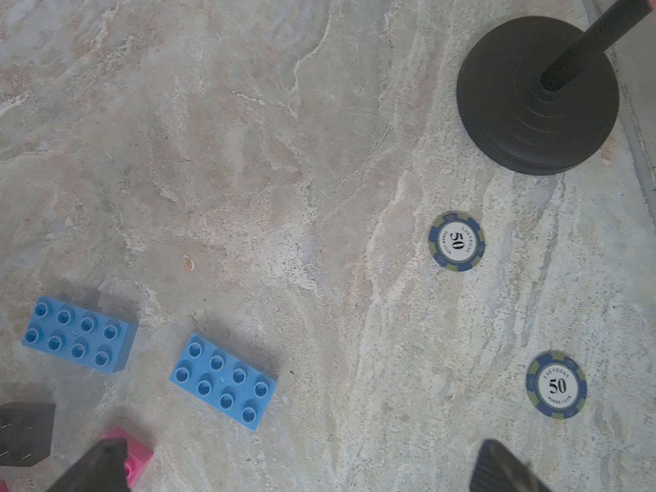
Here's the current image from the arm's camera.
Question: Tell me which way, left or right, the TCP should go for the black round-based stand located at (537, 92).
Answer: I'm going with right.

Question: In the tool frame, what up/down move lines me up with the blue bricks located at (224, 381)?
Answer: In gripper coordinates, the vertical correction needed to align with the blue bricks located at (224, 381) is 11.3 cm down.

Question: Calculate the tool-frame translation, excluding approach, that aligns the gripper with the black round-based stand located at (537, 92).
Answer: The gripper should go 17.2 cm right and 3.6 cm up.

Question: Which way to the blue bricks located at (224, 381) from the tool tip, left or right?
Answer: Left, judging by the image.

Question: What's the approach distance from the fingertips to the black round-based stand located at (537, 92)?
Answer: 24.1 cm along the approach axis.

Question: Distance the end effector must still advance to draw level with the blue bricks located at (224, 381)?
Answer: Still 12.9 cm.

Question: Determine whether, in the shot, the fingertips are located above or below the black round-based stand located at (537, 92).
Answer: In the shot, the fingertips are below the black round-based stand located at (537, 92).

